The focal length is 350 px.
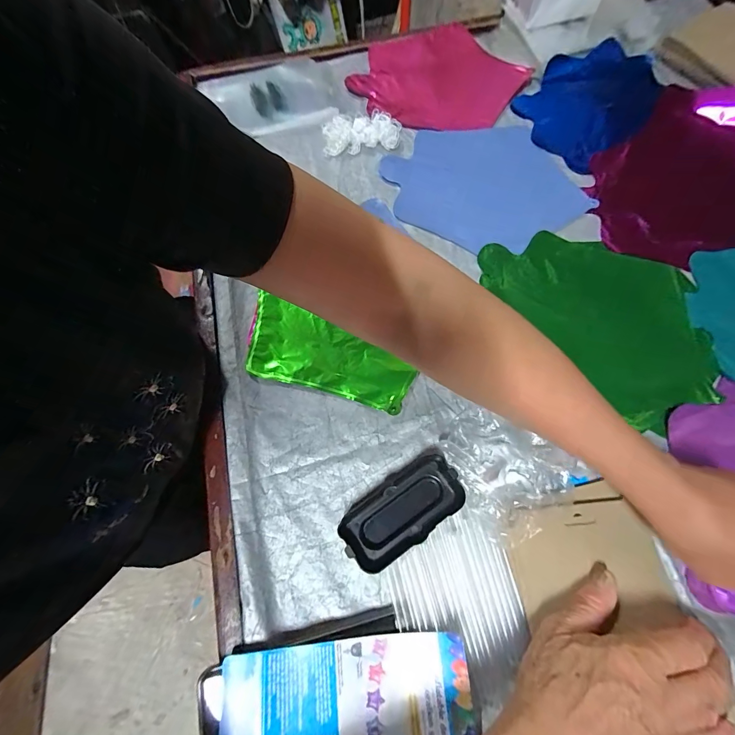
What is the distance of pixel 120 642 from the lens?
889 millimetres

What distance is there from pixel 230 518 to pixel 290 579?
75mm

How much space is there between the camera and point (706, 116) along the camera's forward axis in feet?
1.606

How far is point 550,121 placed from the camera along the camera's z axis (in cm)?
49.7

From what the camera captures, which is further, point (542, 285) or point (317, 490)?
point (542, 285)

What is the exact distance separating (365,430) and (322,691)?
0.201 m

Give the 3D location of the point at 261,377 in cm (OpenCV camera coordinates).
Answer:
(-11.2, 1.1, 36.9)

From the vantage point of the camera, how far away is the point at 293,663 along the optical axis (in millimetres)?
266

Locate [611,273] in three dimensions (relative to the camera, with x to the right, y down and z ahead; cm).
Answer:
(28.1, -10.7, 39.5)

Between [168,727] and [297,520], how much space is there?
0.941 metres

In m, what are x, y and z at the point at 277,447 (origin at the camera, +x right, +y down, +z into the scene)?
(-0.089, 0.079, 0.344)

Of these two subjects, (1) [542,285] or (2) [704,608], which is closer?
(2) [704,608]

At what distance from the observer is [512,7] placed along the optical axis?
51.9cm

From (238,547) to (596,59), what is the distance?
0.780 meters

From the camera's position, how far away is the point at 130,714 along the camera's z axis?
2.726 ft

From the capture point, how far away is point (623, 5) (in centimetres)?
52.2

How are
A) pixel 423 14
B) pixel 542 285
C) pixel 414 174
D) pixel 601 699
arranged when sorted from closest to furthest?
pixel 601 699 < pixel 542 285 < pixel 414 174 < pixel 423 14

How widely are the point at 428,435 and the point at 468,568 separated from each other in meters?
0.117

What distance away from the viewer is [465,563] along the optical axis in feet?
0.977

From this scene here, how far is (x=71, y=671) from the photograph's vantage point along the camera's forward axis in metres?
0.881

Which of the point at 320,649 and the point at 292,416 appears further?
the point at 292,416

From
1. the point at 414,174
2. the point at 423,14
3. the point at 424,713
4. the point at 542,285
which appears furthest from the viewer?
the point at 423,14

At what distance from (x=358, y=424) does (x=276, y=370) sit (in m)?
0.104
